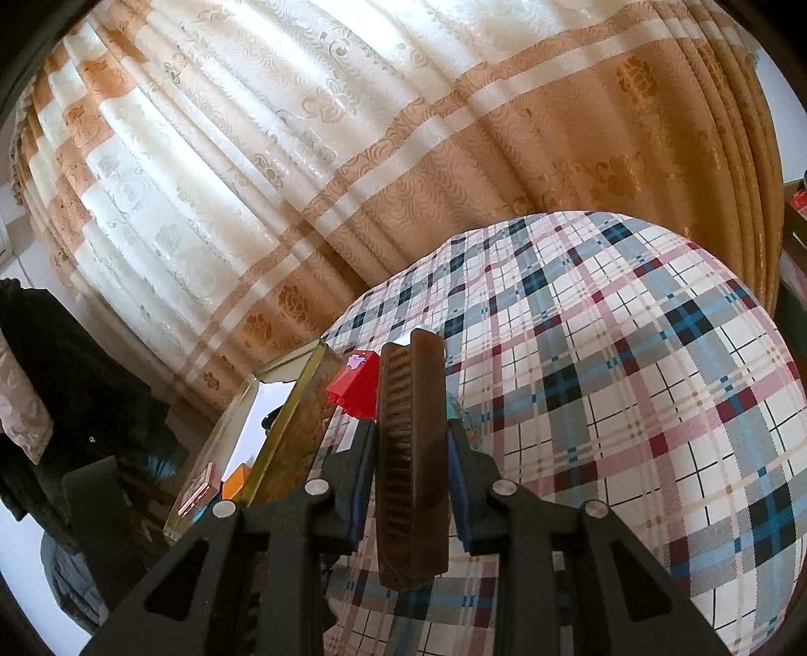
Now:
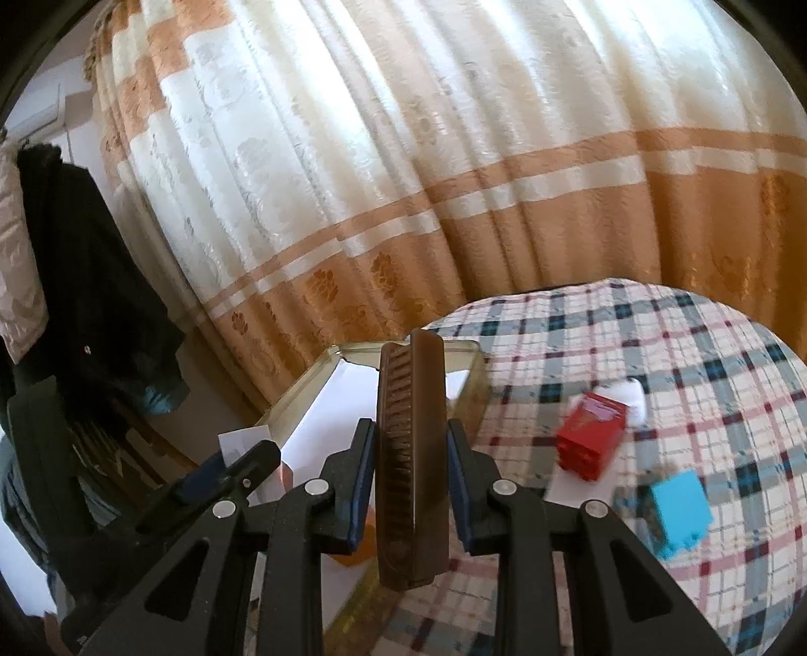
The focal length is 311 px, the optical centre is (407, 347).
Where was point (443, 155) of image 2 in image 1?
[292, 192]
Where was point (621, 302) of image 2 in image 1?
[457, 254]
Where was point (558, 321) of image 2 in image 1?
[406, 294]
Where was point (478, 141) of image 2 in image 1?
[310, 169]
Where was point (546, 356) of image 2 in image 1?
[391, 329]
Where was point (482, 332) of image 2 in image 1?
[353, 325]
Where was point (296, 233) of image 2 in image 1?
[222, 292]
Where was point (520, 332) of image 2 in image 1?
[378, 315]
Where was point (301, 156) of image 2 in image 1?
[198, 233]
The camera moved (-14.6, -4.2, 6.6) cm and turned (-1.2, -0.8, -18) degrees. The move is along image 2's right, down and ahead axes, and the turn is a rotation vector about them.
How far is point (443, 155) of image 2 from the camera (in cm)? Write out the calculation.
Match in image 1: (292, 192)
Lens distortion: too large to triangulate
Depth by eye ≈ 38.5 cm
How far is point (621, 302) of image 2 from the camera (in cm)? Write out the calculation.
Match in image 1: (457, 254)
Lens distortion: too large to triangulate
Depth by eye ≈ 29.0 cm
